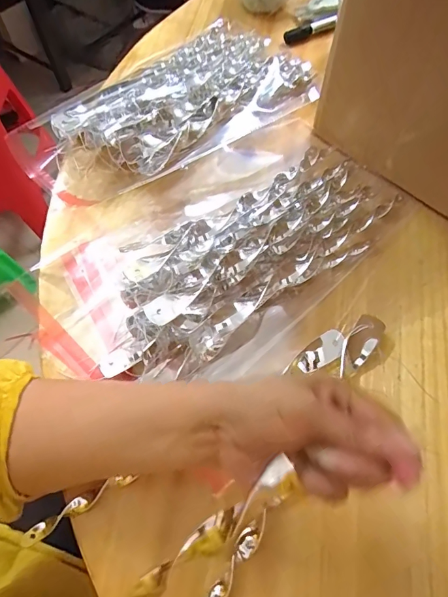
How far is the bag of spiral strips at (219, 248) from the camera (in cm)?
39.8
